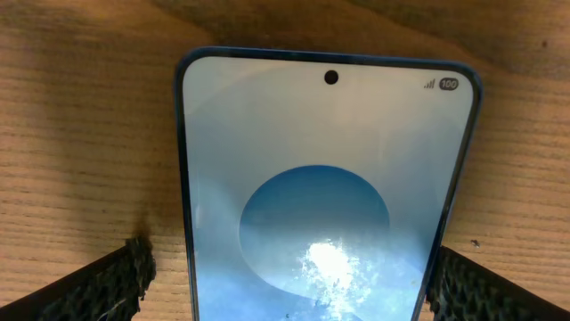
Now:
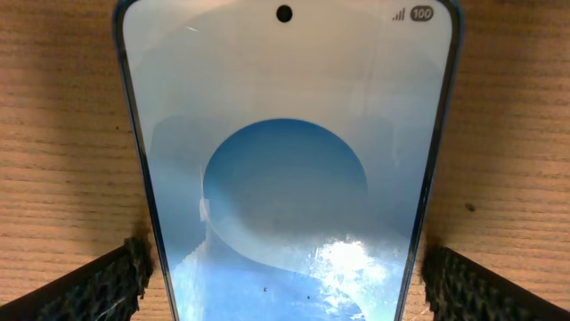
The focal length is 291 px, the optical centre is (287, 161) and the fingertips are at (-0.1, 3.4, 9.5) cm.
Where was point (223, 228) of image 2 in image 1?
[253, 257]
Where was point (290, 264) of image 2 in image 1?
[313, 292]
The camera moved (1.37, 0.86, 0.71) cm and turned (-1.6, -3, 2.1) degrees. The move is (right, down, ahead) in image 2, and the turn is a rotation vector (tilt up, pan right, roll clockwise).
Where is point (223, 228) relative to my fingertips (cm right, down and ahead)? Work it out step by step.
Match in image 1: (253, 257)
Lens distortion: small
With the camera's turn undone = (253, 257) rotated by (1.6, 3, -2.1) degrees = (272, 249)
Disparity in x = 272 - 223 = 49 px
Pixels from centre = 272 - 287 = -15 px
Depth = (focal length * move right - pixels from centre * move ahead) / disparity = (291 * 1.37 - (-15) * 0.71) / 49 = (398.67 - (-10.65)) / 49 = 409.32 / 49 = 8.4 cm
Right of the camera = (x - centre x) * depth / focal length = (223 - 287) * 8.4 / 291 = -1.8 cm
Down from the camera = (y - centre y) * depth / focal length = (228 - 161) * 8.4 / 291 = 1.9 cm
Offset = (right, down, depth) - fingertips = (-1.8, 1.9, 8.4) - (-0.1, 3.4, 9.5) = (-1.7, -1.5, -1.1) cm
Would the fingertips close on that exact spot? maybe
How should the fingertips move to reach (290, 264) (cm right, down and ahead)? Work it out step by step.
Match in image 1: (313, 292)
Lens distortion: small
With the camera's turn undone = (313, 292) rotated by (1.6, 3, -2.1) degrees = (333, 282)
Disparity in x = 333 - 290 = 43 px
Pixels from centre = 333 - 287 = 46 px
Depth = (focal length * move right - pixels from centre * move ahead) / disparity = (291 * 1.37 - 46 * 0.71) / 43 = (398.67 - 32.66) / 43 = 366.01 / 43 = 8.5 cm
Right of the camera = (x - centre x) * depth / focal length = (290 - 287) * 8.5 / 291 = 0.1 cm
Down from the camera = (y - centre y) * depth / focal length = (264 - 161) * 8.5 / 291 = 3.0 cm
Offset = (right, down, depth) - fingertips = (0.1, 3.0, 8.5) - (-0.1, 3.4, 9.5) = (0.2, -0.4, -1.0) cm
Would the fingertips close on that exact spot? yes
